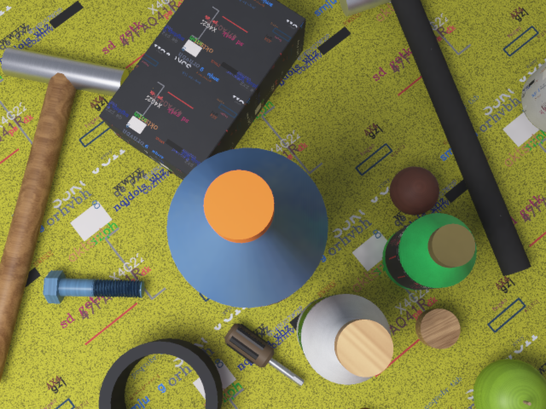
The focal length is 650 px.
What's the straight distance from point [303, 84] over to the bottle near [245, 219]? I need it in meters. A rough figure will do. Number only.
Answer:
0.36
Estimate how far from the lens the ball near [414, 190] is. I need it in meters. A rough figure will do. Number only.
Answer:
0.55
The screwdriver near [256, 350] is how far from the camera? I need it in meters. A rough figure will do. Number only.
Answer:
0.55
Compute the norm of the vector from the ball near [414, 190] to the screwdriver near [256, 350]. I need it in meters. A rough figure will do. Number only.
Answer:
0.19
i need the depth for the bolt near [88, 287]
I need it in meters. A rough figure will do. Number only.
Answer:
0.56
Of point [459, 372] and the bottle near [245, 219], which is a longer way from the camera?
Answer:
point [459, 372]
